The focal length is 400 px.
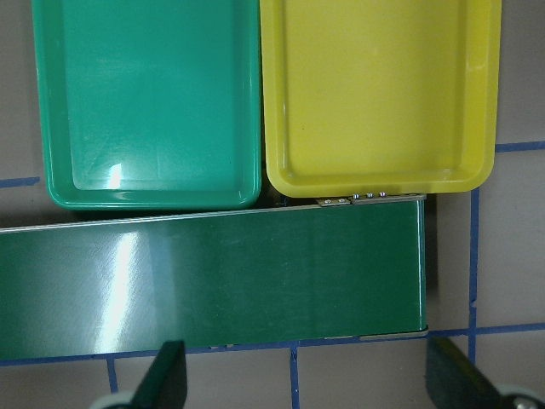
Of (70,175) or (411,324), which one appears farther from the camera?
(70,175)

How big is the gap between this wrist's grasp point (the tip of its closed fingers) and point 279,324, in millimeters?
297

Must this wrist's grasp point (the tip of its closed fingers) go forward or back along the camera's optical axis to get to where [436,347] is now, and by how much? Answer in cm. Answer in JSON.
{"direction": "back", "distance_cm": 2.5}

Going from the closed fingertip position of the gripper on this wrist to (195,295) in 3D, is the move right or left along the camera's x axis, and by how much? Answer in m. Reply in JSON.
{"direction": "left", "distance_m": 0.100}

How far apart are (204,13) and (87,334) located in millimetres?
393

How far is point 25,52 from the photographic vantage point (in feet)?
1.53

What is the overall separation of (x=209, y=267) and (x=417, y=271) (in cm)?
22.9

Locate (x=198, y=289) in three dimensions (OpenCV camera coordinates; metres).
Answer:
(-0.084, 0.094, 0.441)

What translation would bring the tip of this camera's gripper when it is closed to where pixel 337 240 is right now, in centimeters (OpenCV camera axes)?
(5.7, -1.8, 27.1)

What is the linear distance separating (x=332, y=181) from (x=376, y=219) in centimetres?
7.4

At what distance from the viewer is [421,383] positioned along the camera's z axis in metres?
0.54

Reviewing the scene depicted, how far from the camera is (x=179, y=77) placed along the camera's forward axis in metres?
0.47

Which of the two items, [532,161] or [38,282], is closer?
[38,282]

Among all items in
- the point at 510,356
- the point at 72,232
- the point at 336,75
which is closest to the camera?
the point at 72,232

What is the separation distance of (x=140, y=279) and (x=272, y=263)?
14.7 cm

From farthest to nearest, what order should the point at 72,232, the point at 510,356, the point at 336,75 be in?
1. the point at 510,356
2. the point at 336,75
3. the point at 72,232

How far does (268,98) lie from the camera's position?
1.465ft

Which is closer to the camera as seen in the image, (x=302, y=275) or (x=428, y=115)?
(x=302, y=275)

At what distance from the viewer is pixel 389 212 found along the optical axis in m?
0.43

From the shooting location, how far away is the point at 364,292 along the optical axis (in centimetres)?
44.1

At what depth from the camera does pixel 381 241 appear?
17.01 inches

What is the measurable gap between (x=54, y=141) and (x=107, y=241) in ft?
0.47

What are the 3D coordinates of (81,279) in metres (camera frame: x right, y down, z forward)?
(-0.215, 0.084, 0.440)

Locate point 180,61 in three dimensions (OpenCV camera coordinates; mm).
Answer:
(-110, -168, 467)

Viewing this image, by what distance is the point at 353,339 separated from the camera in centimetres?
52.6

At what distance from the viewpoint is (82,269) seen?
438mm

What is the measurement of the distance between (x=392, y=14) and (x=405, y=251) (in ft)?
0.90
